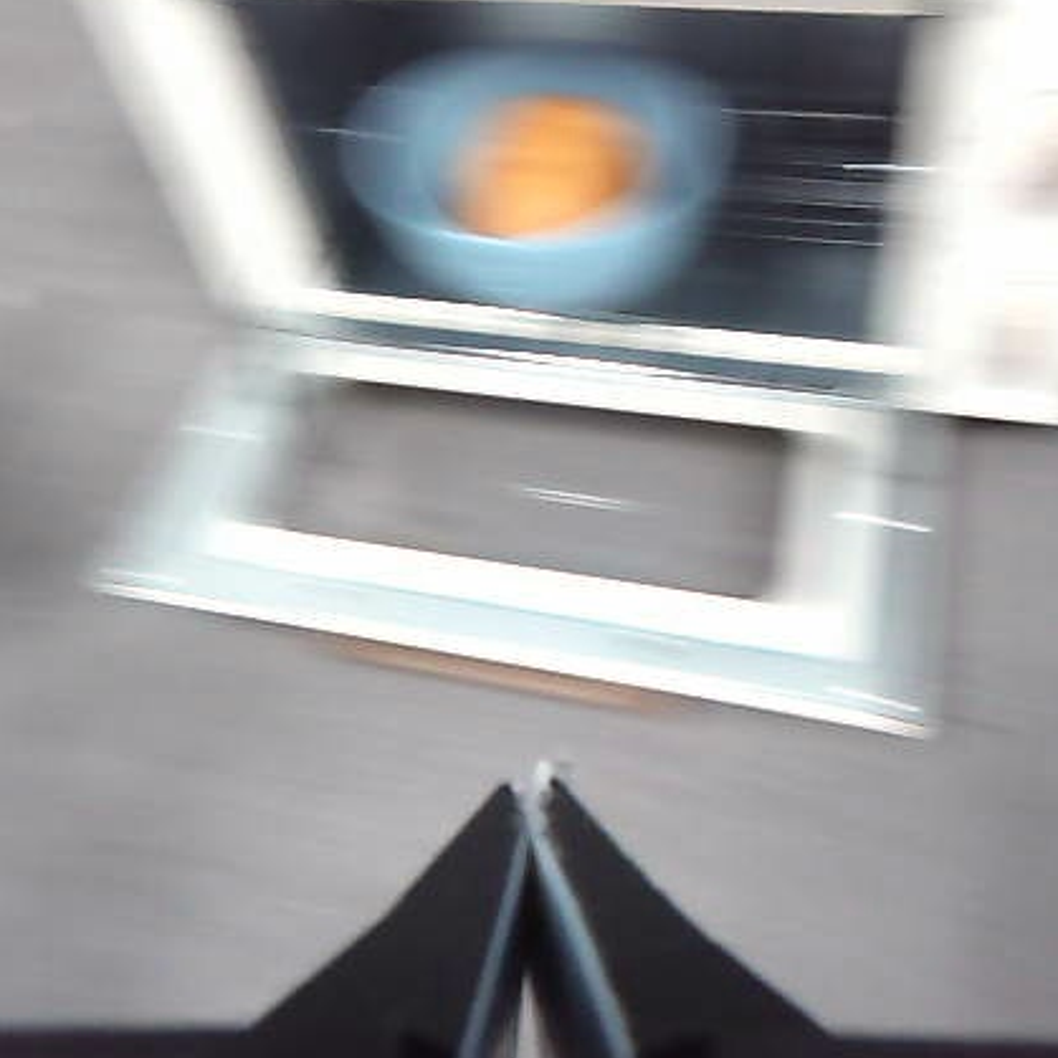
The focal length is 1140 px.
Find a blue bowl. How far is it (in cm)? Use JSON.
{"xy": [408, 130], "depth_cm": 43.2}
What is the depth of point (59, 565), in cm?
49.9
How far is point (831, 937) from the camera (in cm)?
37.6
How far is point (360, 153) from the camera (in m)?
0.442
